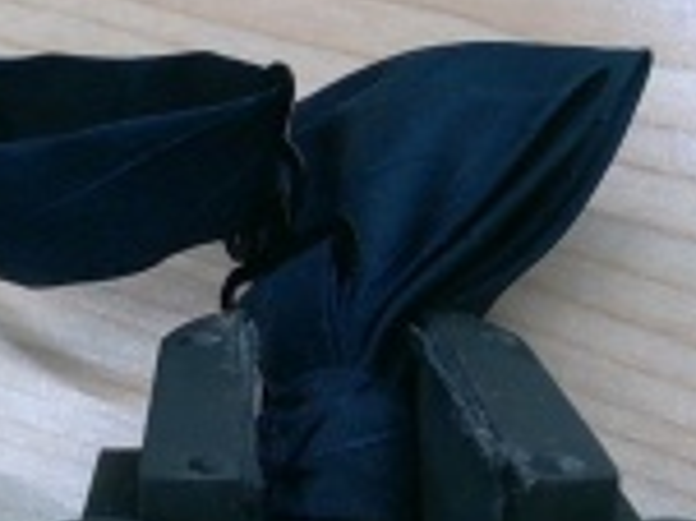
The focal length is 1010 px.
In the real scene, pixel [536, 242] and pixel [449, 29] are separated by 2.4 inches, point to point.
The z-distance from the camera to pixel [449, 29] is 6.1 inches.
By my estimate, pixel [186, 311] is 4.6 inches from the camera.
